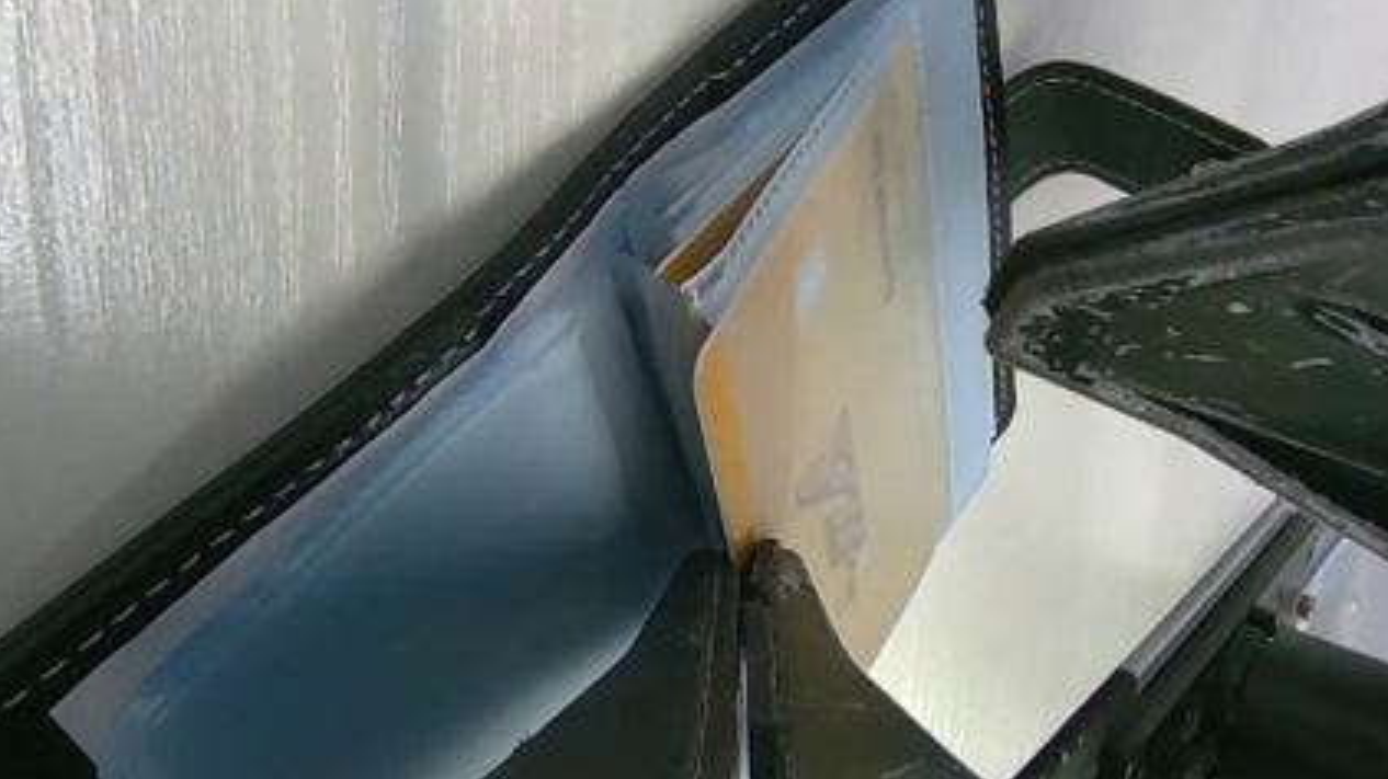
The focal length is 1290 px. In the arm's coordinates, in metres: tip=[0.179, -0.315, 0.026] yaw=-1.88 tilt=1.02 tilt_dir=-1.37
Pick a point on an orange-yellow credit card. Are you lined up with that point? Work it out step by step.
Orange-yellow credit card: pixel (820, 382)
Going straight down, the gripper lands at: (639, 540)
Gap right in the picture ≈ 0.016 m
Gap up in the picture ≈ 0.020 m
Picture right, in the arm's axes = (cos(yaw), sin(yaw)) = (cos(-1.88), sin(-1.88)) = (-0.304, -0.953)
Picture up, in the arm's axes = (-sin(yaw), cos(yaw)) = (0.953, -0.304)
Move = gap right × picture right + gap up × picture up = 0.016 × (-0.304, -0.953) + 0.020 × (0.953, -0.304) = (0.014, -0.021) m
Target = tip + move = (0.179, -0.315) + (0.014, -0.021) = (0.193, -0.336) m
Distance to move = √(0.014² + (-0.021)²) = 0.025 m
Lined up (within 0.02 m)? 0.025 ≥ 0.02, so no
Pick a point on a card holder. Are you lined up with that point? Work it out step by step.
Card holder: pixel (432, 560)
Going straight down, the gripper lands at: (639, 540)
Gap right in the picture ≈ -0.036 m
Gap up in the picture ≈ 0.018 m
Picture right, in the arm's axes = (cos(yaw), sin(yaw)) = (cos(-1.88), sin(-1.88)) = (-0.304, -0.953)
Picture up, in the arm's axes = (-sin(yaw), cos(yaw)) = (0.953, -0.304)
Move = gap right × picture right + gap up × picture up = -0.036 × (-0.304, -0.953) + 0.018 × (0.953, -0.304) = (0.028, 0.029) m
Target = tip + move = (0.179, -0.315) + (0.028, 0.029) = (0.207, -0.286) m
Distance to move = √(0.028² + 0.029²) = 0.040 m
Lined up (within 0.02 m)? 0.040 ≥ 0.02, so no
